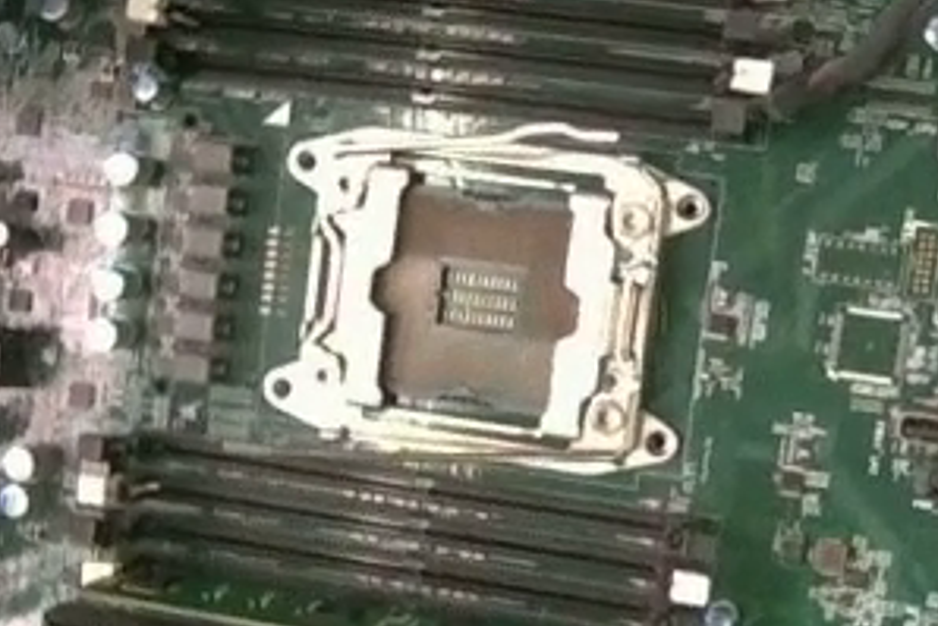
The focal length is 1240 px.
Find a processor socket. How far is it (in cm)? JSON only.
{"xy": [486, 268], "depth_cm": 29.6}
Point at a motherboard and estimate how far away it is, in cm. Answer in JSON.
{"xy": [413, 353], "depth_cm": 29.9}
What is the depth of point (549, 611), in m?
0.298
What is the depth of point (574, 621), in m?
0.297
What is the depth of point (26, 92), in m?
0.311
